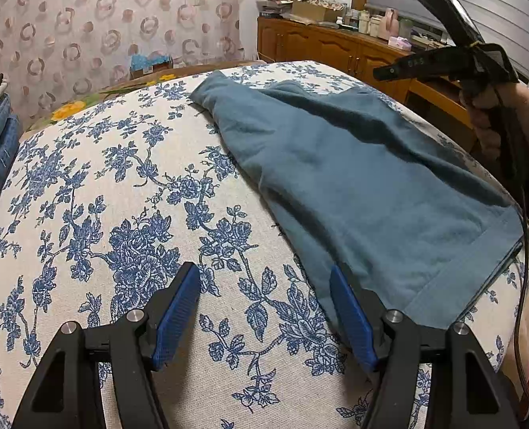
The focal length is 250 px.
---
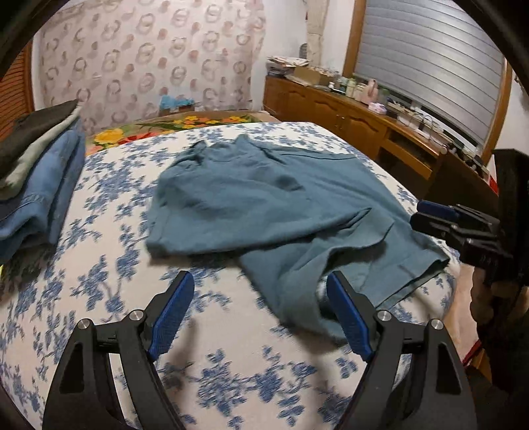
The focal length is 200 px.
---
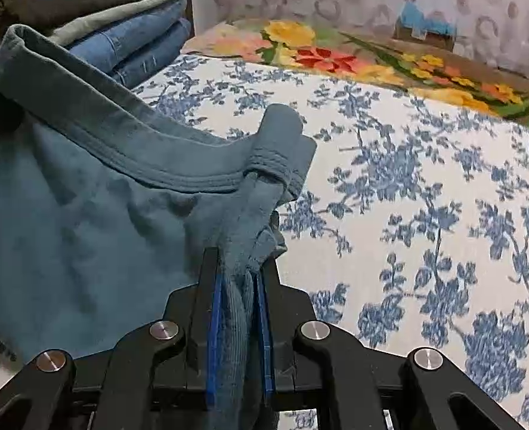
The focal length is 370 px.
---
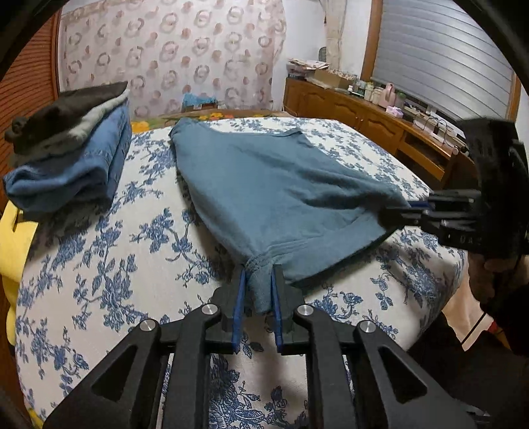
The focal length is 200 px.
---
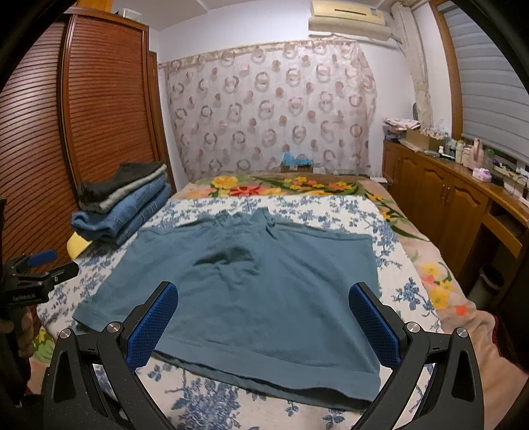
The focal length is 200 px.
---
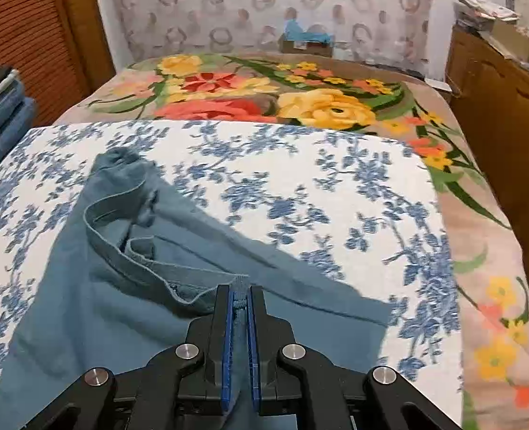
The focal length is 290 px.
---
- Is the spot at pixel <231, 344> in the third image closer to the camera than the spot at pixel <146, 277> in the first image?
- Yes.
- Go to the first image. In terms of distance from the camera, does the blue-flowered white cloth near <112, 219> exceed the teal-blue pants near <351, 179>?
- No.
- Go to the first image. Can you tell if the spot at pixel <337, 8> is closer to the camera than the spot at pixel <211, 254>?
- No.
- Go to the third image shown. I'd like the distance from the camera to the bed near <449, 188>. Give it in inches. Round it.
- About 11 inches.
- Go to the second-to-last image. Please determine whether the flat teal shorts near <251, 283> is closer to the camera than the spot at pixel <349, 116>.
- Yes.
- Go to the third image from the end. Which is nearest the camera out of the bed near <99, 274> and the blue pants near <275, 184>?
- The bed.
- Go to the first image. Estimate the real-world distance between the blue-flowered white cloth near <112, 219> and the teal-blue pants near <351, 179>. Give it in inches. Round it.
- About 7 inches.
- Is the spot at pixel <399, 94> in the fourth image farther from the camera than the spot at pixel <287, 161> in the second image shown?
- Yes.
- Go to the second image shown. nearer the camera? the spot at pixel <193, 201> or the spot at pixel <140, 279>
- The spot at pixel <140, 279>.
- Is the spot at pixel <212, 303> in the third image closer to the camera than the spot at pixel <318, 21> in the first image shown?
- Yes.
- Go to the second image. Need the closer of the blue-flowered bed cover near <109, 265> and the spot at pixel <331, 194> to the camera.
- The blue-flowered bed cover near <109, 265>.
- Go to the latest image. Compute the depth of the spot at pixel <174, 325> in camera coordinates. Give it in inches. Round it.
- About 5 inches.
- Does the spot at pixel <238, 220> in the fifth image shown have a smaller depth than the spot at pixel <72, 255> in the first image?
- No.
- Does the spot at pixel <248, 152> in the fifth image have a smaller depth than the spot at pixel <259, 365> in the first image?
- No.
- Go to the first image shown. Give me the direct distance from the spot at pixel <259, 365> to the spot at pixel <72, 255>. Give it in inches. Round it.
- About 5 inches.
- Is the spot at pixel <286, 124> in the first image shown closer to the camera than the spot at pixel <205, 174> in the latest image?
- Yes.
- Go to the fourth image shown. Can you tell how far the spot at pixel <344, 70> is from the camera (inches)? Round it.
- About 60 inches.
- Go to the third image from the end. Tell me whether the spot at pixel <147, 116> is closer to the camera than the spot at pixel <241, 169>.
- No.
